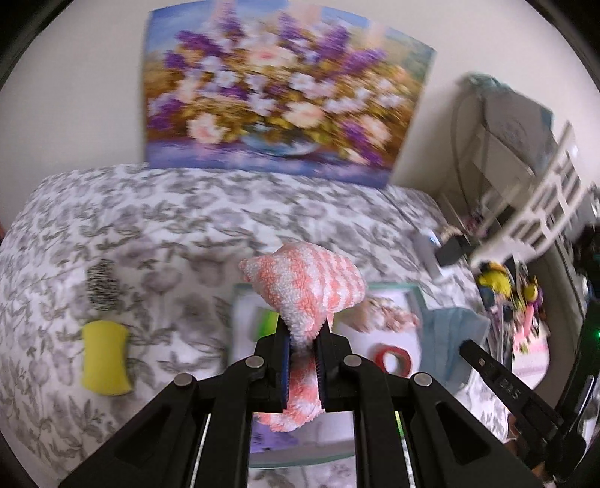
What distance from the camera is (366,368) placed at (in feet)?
0.23

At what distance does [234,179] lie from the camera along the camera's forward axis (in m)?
0.45

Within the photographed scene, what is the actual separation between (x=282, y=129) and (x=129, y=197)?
0.35 m

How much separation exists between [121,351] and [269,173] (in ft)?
1.44

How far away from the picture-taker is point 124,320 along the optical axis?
0.801 ft

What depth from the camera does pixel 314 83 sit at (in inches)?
13.63

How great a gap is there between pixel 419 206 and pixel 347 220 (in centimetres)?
25.4

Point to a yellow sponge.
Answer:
(105, 363)

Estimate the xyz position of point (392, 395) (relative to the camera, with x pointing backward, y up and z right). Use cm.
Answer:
(-6.2, -4.6, 3.1)

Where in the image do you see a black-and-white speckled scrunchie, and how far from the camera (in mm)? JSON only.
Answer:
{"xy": [102, 284], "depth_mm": 255}

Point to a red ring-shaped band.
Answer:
[391, 359]

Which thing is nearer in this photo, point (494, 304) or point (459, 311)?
point (459, 311)

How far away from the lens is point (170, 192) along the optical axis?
39.7cm

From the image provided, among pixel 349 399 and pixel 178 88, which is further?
pixel 178 88

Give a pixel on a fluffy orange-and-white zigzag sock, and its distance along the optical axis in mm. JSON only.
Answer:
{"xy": [308, 284], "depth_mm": 103}

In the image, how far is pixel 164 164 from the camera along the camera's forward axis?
431mm

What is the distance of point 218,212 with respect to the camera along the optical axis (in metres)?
0.39

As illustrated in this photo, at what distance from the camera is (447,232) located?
18.02 inches

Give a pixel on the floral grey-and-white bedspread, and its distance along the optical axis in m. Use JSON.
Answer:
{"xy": [169, 226], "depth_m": 0.338}

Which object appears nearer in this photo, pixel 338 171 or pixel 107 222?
pixel 107 222

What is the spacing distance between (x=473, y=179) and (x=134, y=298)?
3.107 ft

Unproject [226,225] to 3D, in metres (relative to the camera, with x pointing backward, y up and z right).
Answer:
(-0.365, 0.053, -0.120)
